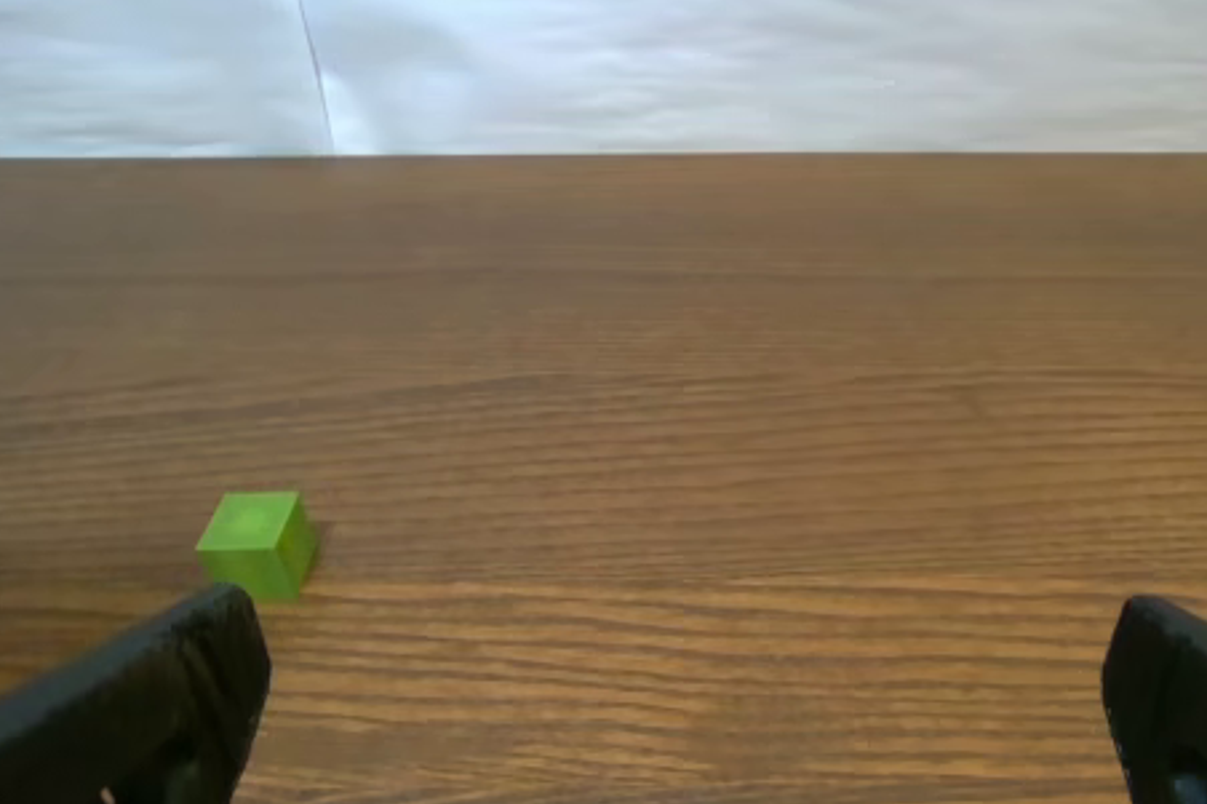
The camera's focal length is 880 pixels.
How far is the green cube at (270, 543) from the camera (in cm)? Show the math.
True span ≈ 3.7 cm
Edges: (213, 516), (312, 563)
Apparent span = √((312 − 213)² + (563 − 516)²) = 110 px
Distance from the camera = focal length × true span ÷ apparent span = 880 × 3.7 ÷ 110 = 29.6 cm
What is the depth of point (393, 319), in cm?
44.6
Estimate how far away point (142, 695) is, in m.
0.08
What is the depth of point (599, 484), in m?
0.35
